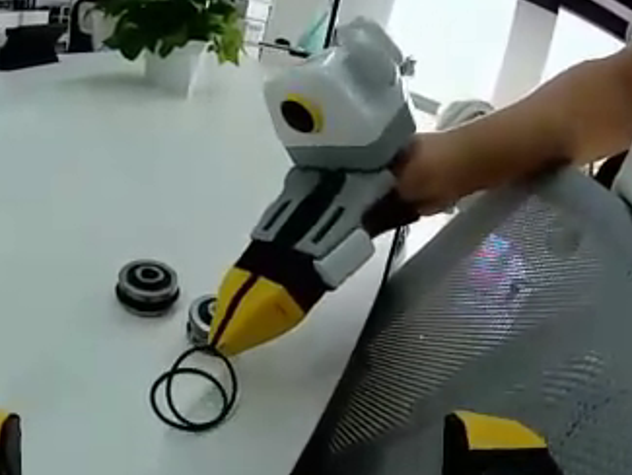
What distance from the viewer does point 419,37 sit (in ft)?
17.125

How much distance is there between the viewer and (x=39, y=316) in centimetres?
21.6

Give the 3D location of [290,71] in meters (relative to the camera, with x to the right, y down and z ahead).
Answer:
(-0.012, -0.091, 0.213)

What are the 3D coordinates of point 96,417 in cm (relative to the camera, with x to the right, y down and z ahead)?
(-11.0, 9.5, 17.6)

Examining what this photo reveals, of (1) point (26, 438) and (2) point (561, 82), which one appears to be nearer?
(1) point (26, 438)

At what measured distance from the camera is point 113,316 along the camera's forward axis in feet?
0.793

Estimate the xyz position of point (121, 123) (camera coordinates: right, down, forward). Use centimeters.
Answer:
(-30.5, -18.4, 58.3)

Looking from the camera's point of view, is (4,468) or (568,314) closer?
(4,468)

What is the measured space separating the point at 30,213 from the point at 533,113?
0.441 metres

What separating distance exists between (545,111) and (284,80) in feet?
0.716

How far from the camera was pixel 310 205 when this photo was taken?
9.65 inches

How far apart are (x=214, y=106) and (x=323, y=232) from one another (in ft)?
2.320

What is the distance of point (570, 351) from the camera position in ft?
0.522

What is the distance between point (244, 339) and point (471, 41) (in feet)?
19.919

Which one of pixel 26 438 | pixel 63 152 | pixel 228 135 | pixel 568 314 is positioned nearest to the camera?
pixel 26 438

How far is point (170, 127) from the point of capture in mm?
620

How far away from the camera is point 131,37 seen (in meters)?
0.780

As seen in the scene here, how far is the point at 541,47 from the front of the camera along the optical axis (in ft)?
15.864

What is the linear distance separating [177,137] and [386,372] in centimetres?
47.5

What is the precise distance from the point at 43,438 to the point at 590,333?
0.266 meters

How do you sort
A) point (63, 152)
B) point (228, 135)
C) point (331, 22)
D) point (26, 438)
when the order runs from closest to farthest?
1. point (26, 438)
2. point (63, 152)
3. point (228, 135)
4. point (331, 22)

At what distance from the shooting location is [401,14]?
16.988ft

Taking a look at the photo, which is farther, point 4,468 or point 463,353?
point 463,353
